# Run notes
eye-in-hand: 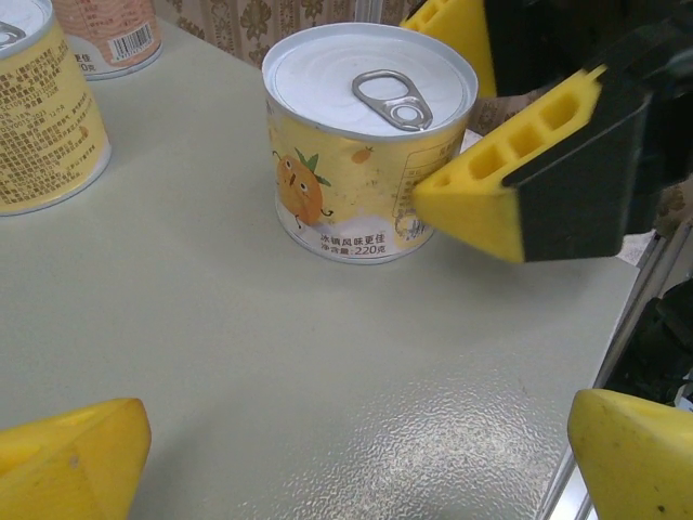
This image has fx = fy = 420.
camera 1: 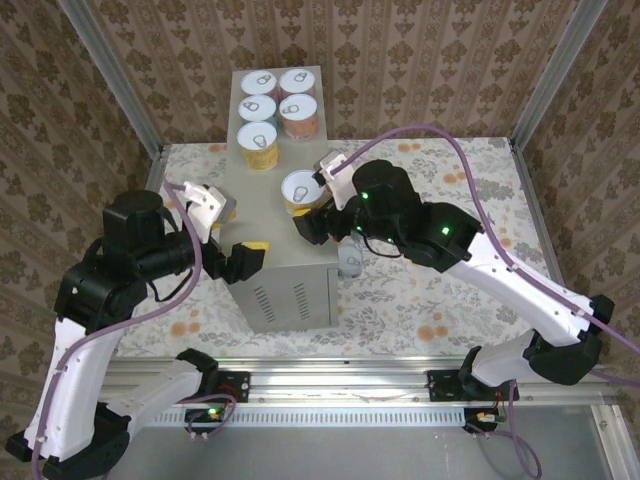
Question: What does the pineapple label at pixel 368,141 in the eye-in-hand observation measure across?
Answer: 66 millimetres

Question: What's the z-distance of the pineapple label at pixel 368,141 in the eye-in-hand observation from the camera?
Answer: 125 millimetres

